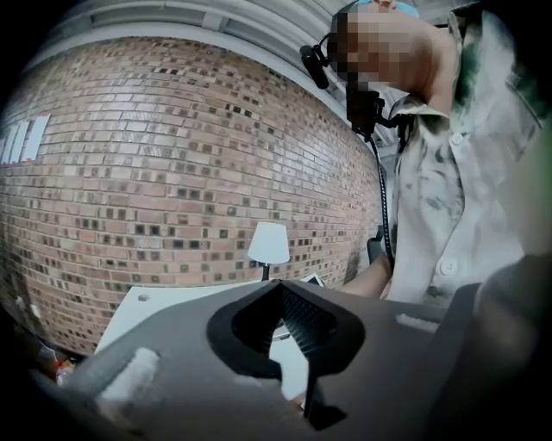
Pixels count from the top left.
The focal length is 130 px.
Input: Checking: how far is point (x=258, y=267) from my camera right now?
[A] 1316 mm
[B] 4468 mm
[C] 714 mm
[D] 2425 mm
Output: [C]
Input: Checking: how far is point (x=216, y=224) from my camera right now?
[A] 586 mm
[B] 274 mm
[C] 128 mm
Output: [A]
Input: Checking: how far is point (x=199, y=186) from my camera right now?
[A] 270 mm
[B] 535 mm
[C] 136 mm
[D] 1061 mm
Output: [B]
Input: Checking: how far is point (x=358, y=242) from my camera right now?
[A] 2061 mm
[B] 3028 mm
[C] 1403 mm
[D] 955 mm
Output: [C]
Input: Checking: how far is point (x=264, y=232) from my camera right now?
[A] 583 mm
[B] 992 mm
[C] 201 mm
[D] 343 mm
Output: [A]
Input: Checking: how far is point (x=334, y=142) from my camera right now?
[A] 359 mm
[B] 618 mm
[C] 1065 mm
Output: [C]
